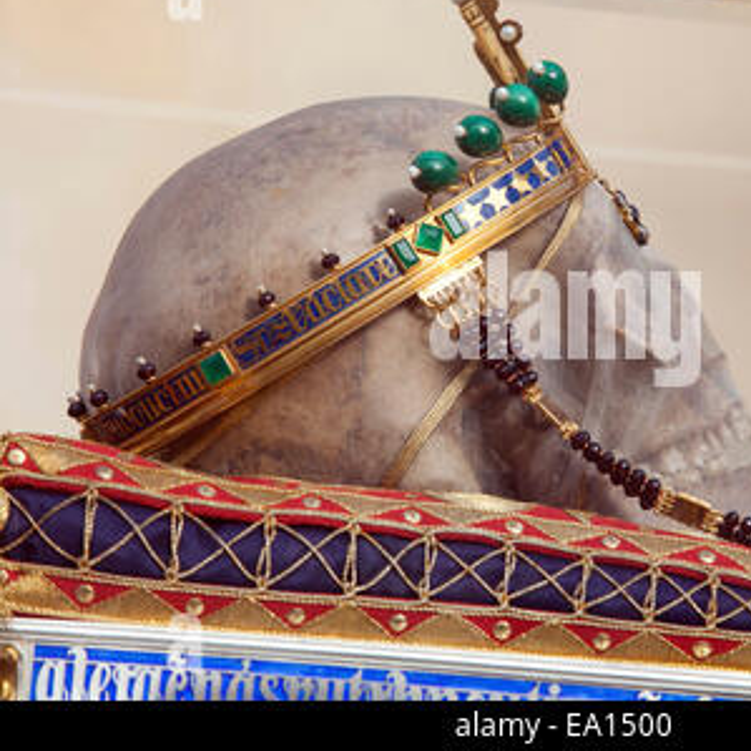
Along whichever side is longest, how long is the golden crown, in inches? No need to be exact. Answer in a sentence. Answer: I'd guess 7 in.
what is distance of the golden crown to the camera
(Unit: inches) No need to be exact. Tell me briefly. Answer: Depth: 32 in.
